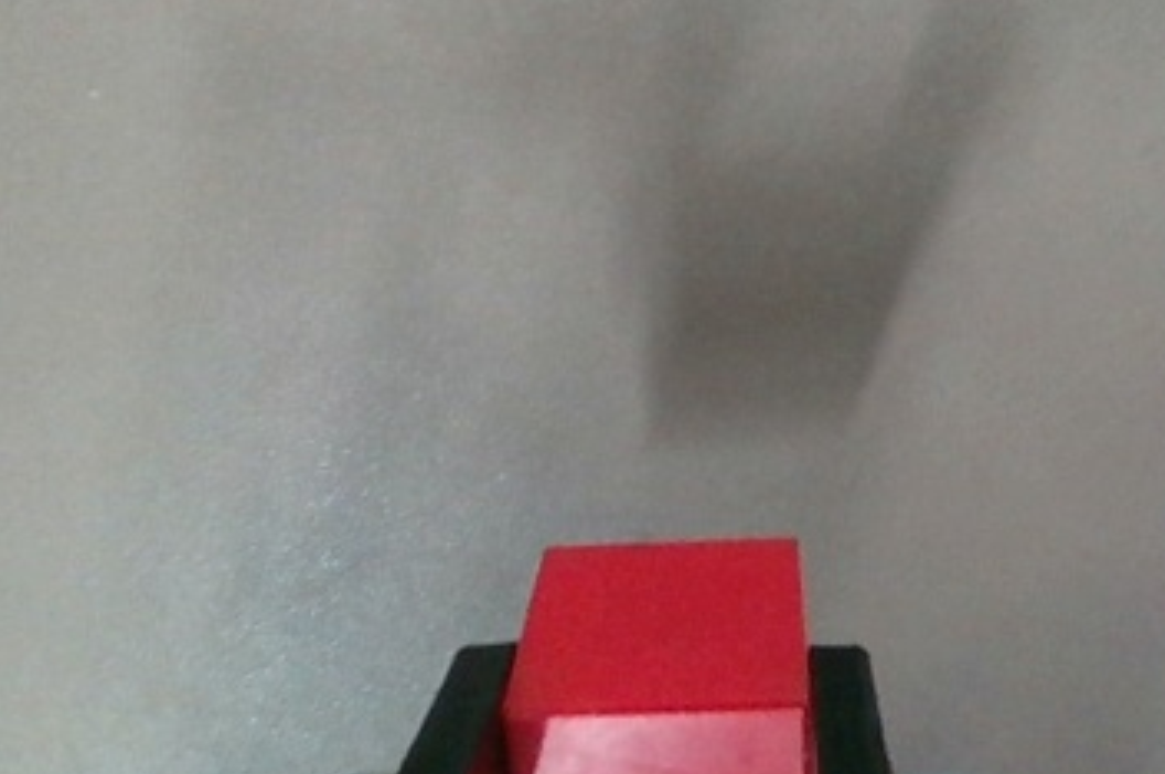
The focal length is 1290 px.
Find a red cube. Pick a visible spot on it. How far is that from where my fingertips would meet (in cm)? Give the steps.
Where the fingertips would meet: pixel (661, 713), depth ≈ 16.4 cm
Red cube: pixel (660, 739), depth ≈ 14.0 cm
Ahead = object depth - fingertip depth = 14.0 - 16.4 = -2.4 cm
Right of the fingertips ≈ 0.1 cm
Down from the fingertips ≈ -0.6 cm
Total distance = sqrt(ahead^2 + right^2 + down^2) = sqrt((-2.4)^2 + 0.1^2 + (-0.6)^2) = 2.5 cm
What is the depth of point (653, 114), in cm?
21.0
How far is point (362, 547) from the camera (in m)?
0.23
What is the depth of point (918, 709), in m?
0.25
